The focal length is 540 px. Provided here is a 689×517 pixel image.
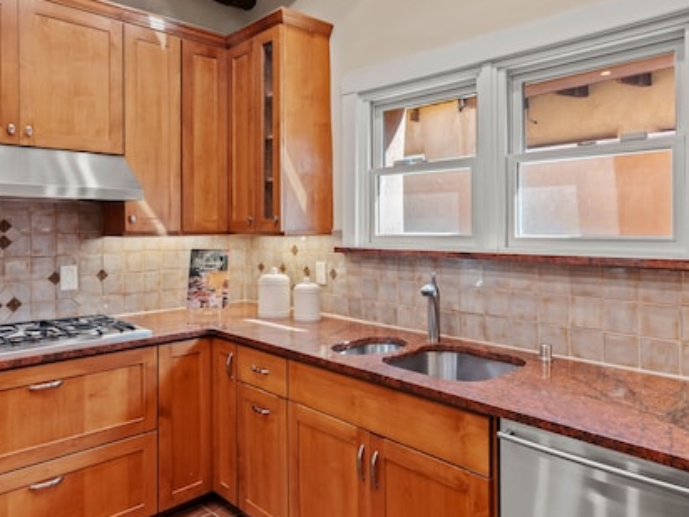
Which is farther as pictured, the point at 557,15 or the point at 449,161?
the point at 449,161

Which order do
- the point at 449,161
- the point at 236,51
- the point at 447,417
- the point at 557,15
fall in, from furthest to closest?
the point at 236,51, the point at 449,161, the point at 557,15, the point at 447,417

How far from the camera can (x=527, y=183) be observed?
7.01 feet

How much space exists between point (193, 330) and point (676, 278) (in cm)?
194

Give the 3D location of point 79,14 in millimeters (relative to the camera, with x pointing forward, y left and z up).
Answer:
(2362, 1211, 1114)

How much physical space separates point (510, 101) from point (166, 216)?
5.62ft

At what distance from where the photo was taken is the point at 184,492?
2.51m

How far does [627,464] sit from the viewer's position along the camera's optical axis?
1.29 m

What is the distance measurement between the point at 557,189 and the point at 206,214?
175 centimetres

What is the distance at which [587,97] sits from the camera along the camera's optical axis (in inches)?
78.9

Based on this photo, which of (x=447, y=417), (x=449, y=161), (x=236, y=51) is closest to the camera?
(x=447, y=417)

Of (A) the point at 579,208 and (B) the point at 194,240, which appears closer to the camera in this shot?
(A) the point at 579,208

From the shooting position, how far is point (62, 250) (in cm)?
266

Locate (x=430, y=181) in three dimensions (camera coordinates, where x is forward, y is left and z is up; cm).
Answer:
(251, -40, 36)

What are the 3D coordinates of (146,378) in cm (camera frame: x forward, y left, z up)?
(235, 88, -53)

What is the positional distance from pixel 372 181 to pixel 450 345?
910 millimetres

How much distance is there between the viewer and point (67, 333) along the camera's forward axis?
91.1 inches

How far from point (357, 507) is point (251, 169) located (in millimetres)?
1687

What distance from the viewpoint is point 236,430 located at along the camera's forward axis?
2.45m

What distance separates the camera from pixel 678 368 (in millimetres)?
1762

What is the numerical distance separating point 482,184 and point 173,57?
66.5 inches

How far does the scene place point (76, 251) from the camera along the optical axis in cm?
271

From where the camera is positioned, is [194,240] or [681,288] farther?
[194,240]
